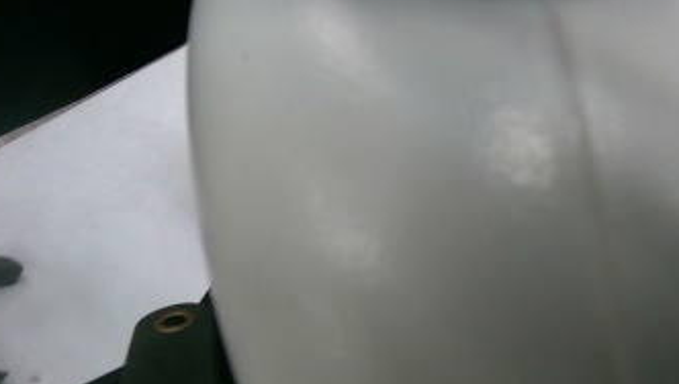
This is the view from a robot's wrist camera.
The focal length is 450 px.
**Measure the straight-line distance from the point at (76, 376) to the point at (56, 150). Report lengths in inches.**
Around 9.2 inches, point to point.

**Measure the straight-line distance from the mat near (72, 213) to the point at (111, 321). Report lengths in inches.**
Around 4.6 inches, point to point.

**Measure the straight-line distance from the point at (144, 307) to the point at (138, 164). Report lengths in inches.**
Around 5.9 inches, point to point.

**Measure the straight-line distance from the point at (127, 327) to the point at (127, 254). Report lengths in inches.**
Around 2.5 inches, point to point.

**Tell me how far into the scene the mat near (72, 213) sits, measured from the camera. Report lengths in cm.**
I'd estimate 39.0 centimetres.

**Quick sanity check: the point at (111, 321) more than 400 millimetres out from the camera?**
no

